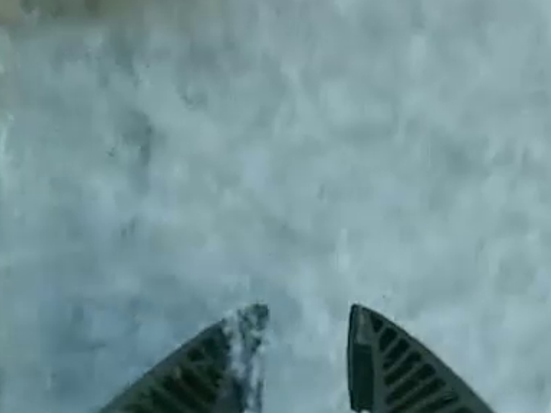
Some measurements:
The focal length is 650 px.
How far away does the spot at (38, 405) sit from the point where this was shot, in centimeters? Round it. 14 cm.
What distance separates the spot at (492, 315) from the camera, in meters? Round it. 0.15 m.
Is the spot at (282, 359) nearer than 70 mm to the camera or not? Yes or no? No.
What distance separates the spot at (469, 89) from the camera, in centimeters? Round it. 17 cm.
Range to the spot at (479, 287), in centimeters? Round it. 15 cm.
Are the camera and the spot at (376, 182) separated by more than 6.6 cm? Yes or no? Yes.
